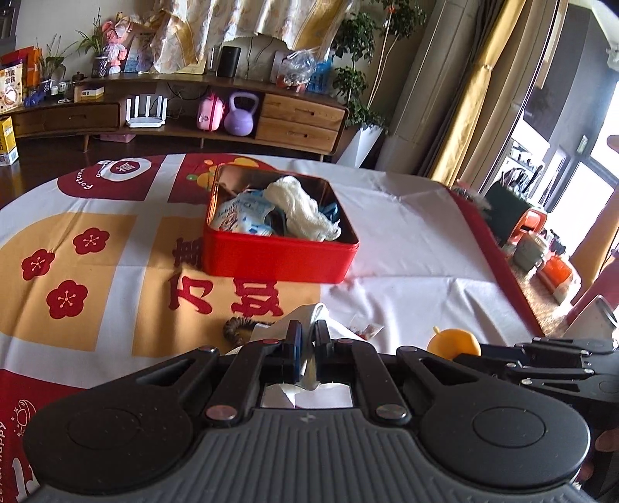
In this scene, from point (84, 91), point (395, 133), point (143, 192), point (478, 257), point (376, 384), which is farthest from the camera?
point (395, 133)

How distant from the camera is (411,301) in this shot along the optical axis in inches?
15.36

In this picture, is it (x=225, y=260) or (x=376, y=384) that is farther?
(x=225, y=260)

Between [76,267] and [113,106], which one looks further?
[113,106]

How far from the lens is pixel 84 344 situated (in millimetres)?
210

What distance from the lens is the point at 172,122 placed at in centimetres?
156.6

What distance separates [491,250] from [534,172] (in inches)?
82.77

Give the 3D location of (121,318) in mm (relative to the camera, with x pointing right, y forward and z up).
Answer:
(-189, 248, -62)

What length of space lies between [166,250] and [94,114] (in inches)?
63.01

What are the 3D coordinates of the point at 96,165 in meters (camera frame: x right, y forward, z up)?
(-0.409, 0.436, 0.181)

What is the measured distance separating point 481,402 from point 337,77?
6.671ft

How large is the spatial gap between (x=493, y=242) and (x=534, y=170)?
2101mm

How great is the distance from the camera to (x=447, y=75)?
142.1cm

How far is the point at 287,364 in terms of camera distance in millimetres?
93

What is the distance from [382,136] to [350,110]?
15.33 inches

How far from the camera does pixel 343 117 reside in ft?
5.369

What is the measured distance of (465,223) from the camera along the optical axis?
1.937 feet

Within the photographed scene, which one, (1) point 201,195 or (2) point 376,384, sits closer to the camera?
(2) point 376,384

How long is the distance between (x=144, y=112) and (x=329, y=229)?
176.6 centimetres

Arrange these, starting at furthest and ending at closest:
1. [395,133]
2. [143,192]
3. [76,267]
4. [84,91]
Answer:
[395,133], [84,91], [143,192], [76,267]

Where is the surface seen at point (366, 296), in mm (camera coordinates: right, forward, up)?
(79, 371, -51)

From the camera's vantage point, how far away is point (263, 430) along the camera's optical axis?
0.172 feet

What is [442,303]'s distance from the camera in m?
0.404
